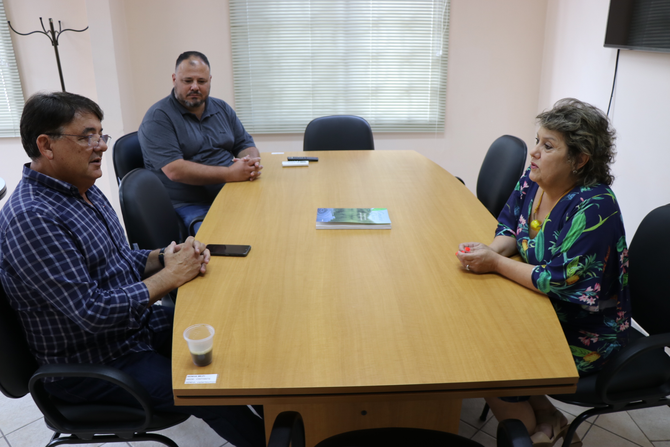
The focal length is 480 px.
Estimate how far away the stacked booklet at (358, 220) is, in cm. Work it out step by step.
Edges: (316, 218), (389, 218)
Physical size across the line of sight ≈ 30.6 cm
Size in the image = 389 − 316 = 73 px
Depth = focal length × physical size / size in the image = 480 × 30.6 / 73 = 201.2 cm
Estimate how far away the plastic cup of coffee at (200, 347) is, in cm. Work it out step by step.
Edges: (199, 323), (199, 366)
Physical size across the line of sight ≈ 9.9 cm
Size in the image = 366 − 323 = 43 px
Depth = focal length × physical size / size in the image = 480 × 9.9 / 43 = 110.5 cm
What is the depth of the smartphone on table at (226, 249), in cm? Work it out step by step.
Edges: (206, 247), (250, 248)
Physical size across the line of sight ≈ 15.9 cm
Size in the image = √((250 − 206)² + (248 − 247)²) = 44 px
Depth = focal length × physical size / size in the image = 480 × 15.9 / 44 = 173.5 cm
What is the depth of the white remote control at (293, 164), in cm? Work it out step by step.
Edges: (281, 164), (308, 163)
Physical size across the line of sight ≈ 17.1 cm
Size in the image = √((308 − 281)² + (164 − 163)²) = 27 px
Depth = focal length × physical size / size in the image = 480 × 17.1 / 27 = 304.0 cm
